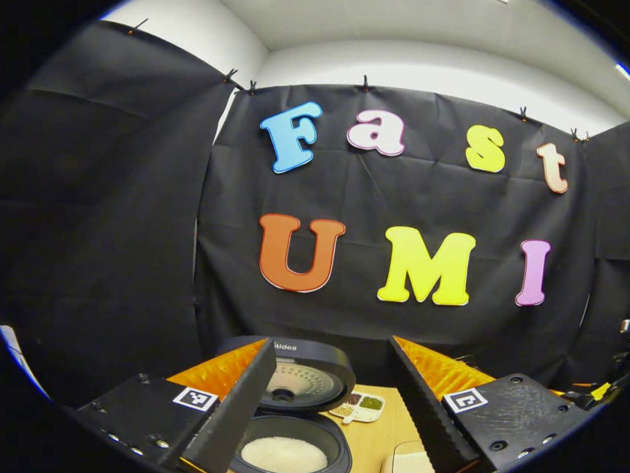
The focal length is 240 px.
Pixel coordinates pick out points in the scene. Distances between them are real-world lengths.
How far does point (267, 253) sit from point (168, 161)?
520 mm

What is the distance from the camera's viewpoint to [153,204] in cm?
65.8

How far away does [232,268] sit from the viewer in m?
0.85

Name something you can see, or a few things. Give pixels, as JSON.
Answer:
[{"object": "rice cooker", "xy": [291, 423]}, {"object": "cream dish", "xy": [409, 468]}]

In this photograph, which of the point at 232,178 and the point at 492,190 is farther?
the point at 232,178

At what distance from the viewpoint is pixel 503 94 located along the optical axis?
731mm

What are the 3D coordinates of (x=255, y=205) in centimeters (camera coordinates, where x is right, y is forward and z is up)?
(-22.0, 85.8, 12.8)

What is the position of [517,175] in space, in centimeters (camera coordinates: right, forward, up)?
(76.4, 64.3, 27.1)

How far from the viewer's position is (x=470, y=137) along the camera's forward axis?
70.1 centimetres

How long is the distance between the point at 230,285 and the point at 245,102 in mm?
889

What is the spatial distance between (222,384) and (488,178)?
94.8cm

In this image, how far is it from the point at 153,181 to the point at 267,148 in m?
0.46

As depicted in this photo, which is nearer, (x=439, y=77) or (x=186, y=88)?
(x=186, y=88)

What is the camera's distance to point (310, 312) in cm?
79.2

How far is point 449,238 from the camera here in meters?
0.72

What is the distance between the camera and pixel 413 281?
2.408 feet

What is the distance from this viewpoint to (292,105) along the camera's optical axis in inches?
33.92
